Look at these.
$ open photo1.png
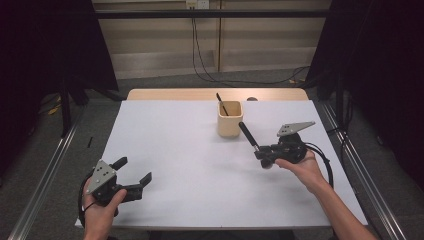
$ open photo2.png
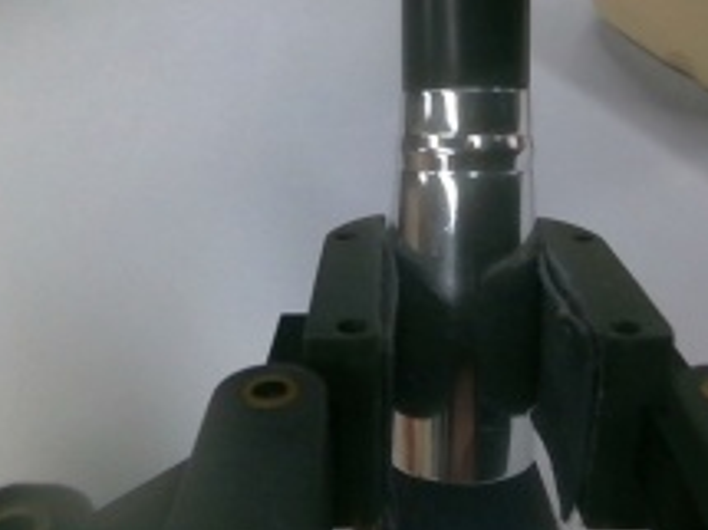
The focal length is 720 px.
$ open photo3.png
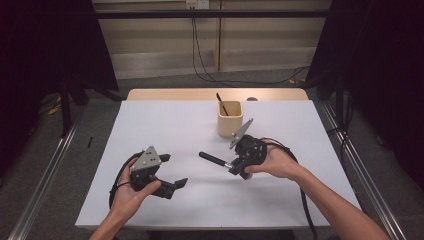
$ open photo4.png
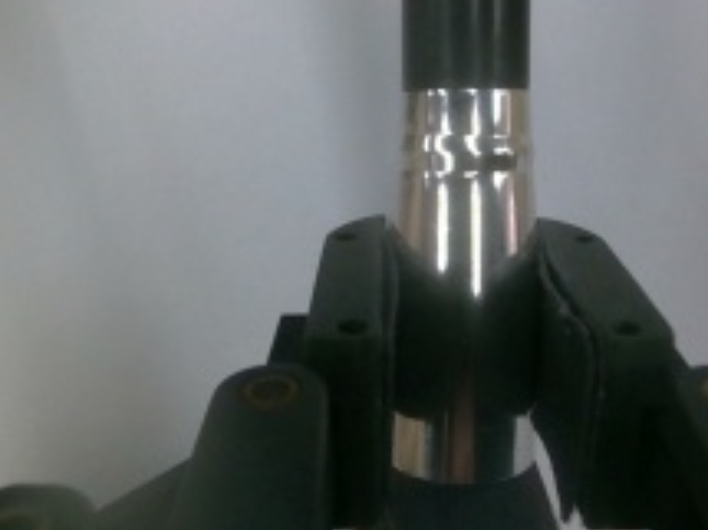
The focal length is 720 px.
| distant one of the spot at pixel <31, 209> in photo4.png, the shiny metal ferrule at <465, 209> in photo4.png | the spot at pixel <31, 209> in photo4.png |
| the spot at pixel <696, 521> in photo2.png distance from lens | 62 mm |
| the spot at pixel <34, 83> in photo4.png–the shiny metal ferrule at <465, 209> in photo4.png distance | 163 mm |
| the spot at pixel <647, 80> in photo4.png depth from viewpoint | 169 mm |
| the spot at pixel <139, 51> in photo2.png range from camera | 295 mm |
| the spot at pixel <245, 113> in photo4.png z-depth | 185 mm |
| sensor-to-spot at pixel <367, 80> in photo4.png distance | 181 mm |
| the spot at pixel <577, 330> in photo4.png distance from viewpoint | 72 mm |
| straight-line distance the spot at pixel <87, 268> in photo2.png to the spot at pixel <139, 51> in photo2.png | 105 mm |
